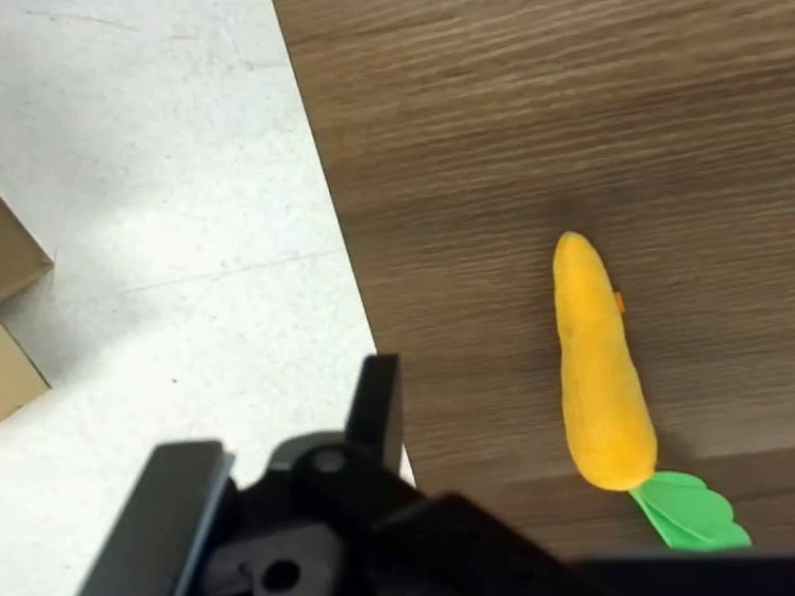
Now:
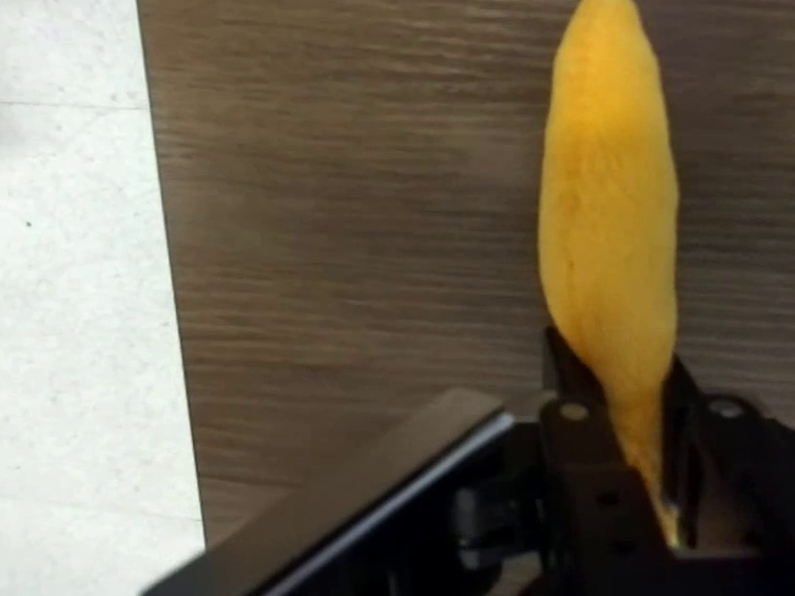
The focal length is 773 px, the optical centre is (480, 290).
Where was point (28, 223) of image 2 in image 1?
[174, 379]
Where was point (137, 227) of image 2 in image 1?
[261, 362]
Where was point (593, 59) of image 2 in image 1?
[595, 300]
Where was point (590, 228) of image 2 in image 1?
[613, 376]
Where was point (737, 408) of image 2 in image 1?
on the gripper
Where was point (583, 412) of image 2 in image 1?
on the gripper
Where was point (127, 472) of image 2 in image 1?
hidden
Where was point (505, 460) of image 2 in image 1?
on the gripper
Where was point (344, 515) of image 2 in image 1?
on the gripper
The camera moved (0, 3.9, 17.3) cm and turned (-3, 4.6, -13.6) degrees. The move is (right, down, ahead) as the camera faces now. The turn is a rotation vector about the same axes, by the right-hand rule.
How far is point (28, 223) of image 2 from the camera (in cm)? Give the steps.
In image 1: (174, 379)
Lens distortion: small
Without the rotation = (174, 379) rotated by (3, -4.6, 13.6) degrees = (93, 257)
Parallax in x = 93 - 28 = 65 px
Pixels from centre = 93 - 480 = -387 px
Depth = (focal length × move right - pixels from centre × move ahead) / parallax = (773 × 0 - (-387) × 17.3) / 65 = (0 - (-6695.1)) / 65 = 6695.1 / 65 = 103.0 cm
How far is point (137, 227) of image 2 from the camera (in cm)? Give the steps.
In image 1: (261, 362)
Lens distortion: small
Without the rotation = (261, 362) rotated by (3, -4.6, 13.6) degrees = (187, 261)
Parallax in x = 187 - 137 = 50 px
Pixels from centre = 187 - 480 = -293 px
Depth = (focal length × move right - pixels from centre × move ahead) / parallax = (773 × 0 - (-293) × 17.3) / 50 = (0 - (-5068.9)) / 50 = 5068.9 / 50 = 101.4 cm
